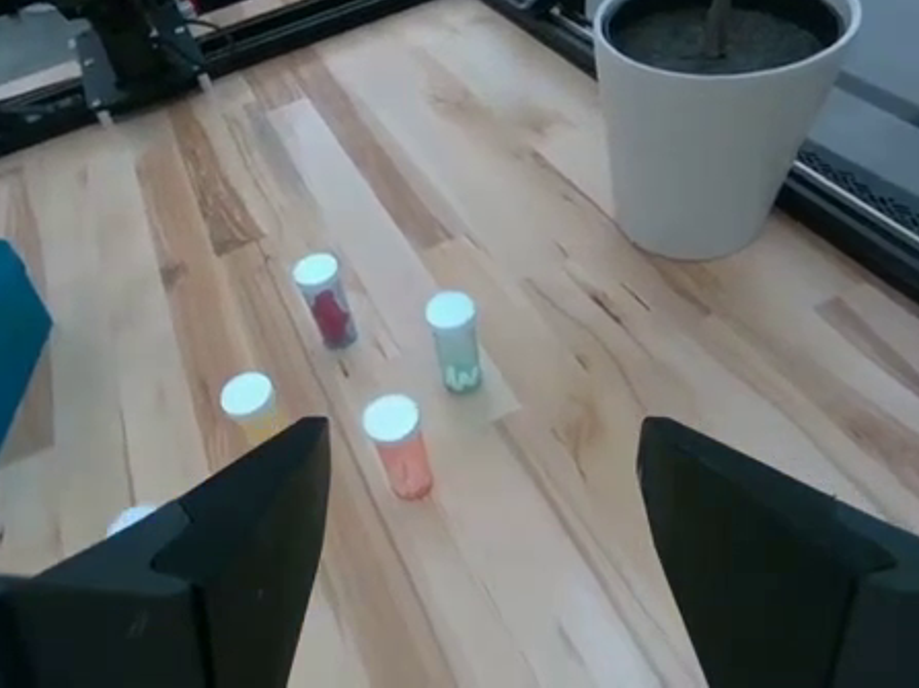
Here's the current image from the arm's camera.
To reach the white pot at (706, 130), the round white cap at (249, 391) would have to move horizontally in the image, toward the right.
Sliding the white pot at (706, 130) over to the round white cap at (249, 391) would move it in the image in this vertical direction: down.
